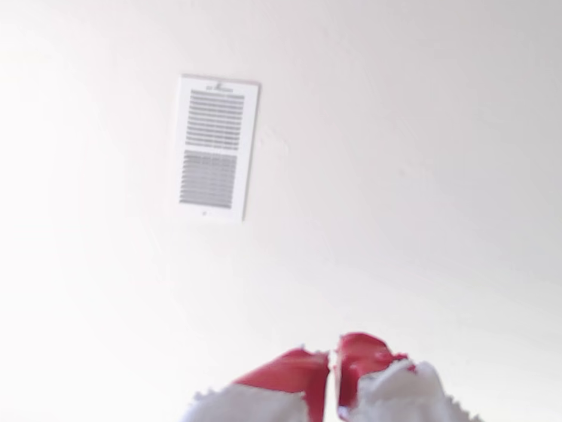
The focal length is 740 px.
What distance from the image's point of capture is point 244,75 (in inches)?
67.73

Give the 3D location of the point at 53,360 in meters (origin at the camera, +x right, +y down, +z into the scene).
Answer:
(-0.633, 0.419, 1.946)

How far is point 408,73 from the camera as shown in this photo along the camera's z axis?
1.714 m

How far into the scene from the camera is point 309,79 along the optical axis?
1.724m

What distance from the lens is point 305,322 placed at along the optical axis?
189.3 centimetres

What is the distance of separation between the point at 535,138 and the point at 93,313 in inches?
48.42

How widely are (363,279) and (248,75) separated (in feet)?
1.924

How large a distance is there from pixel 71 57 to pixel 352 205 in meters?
0.780

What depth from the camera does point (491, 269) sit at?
1845 mm

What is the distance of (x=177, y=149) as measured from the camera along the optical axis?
1775 mm

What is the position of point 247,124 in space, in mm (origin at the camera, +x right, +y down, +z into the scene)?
(-79, -207, 1756)

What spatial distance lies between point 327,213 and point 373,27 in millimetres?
471

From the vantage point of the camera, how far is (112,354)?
1.933m

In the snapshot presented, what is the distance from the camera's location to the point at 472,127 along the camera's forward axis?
174.5 centimetres

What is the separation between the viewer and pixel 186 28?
1689 mm

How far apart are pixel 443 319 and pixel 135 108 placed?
952mm

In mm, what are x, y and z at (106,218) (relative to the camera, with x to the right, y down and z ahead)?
(-438, 18, 1828)

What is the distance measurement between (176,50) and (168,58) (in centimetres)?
2.8
